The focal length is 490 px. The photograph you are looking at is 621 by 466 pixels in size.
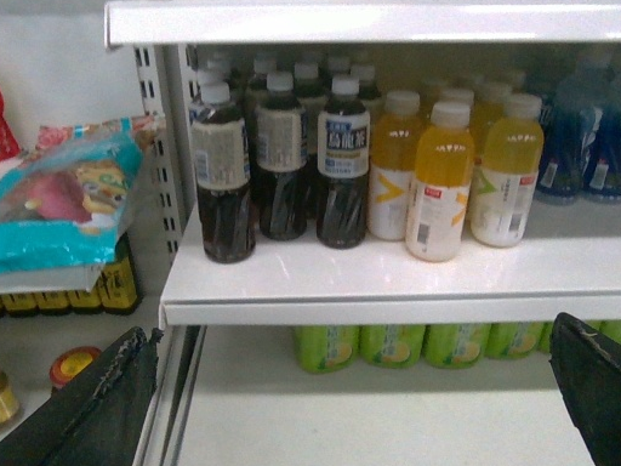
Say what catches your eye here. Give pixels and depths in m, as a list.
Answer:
- teal snack bag [41,211]: 0.516 m

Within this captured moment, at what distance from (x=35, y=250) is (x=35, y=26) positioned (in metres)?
0.410

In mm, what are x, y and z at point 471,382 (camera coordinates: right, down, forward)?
(252, 236, 774)

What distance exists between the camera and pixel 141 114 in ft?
2.573

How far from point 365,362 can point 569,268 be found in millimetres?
350

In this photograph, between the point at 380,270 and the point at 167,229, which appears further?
the point at 167,229

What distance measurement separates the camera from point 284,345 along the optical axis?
843 mm

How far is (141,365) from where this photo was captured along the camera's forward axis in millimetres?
94

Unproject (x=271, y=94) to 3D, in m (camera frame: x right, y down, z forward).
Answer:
(-0.046, -0.162, 0.568)

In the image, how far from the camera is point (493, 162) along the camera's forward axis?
0.580m

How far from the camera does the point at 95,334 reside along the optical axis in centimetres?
86.2

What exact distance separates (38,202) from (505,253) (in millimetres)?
552

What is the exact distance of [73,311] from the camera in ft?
2.966

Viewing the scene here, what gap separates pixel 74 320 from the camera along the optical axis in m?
0.890

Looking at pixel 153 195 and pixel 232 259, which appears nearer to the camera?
pixel 232 259

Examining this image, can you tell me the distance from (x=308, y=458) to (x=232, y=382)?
0.176 m

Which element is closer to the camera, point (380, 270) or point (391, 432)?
point (380, 270)

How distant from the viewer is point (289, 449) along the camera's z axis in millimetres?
676
